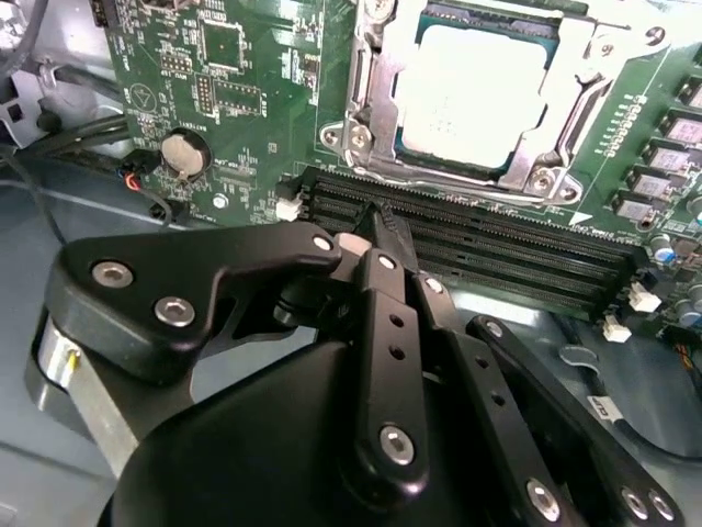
<question>closer one? the spot at (x=400, y=170) / the spot at (x=608, y=449)</question>
<answer>I'd say the spot at (x=608, y=449).</answer>
<question>Please tell me the depth of the spot at (x=394, y=30) as seen from the camera. Answer in meters.</question>
<answer>The spot at (x=394, y=30) sits about 0.139 m away.</answer>
<question>Looking at this photo, what's the depth of the spot at (x=533, y=388), in meters?</question>
<answer>0.106 m, roughly.</answer>
<question>how far away is the spot at (x=299, y=238) from the camera in this shot
Answer in meters.</question>
<answer>0.113 m from the camera.</answer>
<question>How far are the spot at (x=394, y=30) and the spot at (x=400, y=170) from each other, in meters?</question>
<answer>0.052 m or so.</answer>
<question>Tell me the distance from the viewpoint to the spot at (x=695, y=392). Answer in meters.</question>
<answer>Approximately 0.181 m.</answer>
